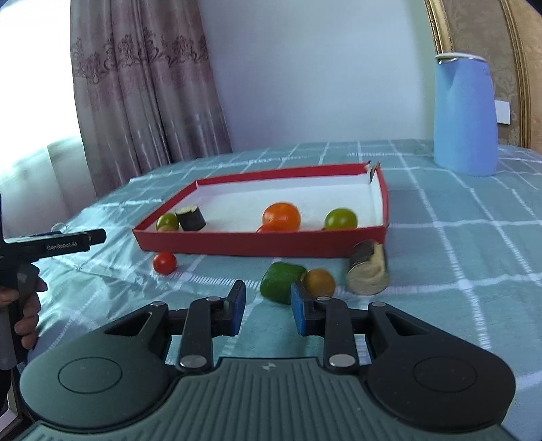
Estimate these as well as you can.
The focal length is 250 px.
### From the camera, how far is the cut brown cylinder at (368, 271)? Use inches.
about 7.0 inches

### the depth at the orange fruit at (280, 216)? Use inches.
about 10.9 inches

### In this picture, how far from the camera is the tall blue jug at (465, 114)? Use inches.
about 12.5 inches

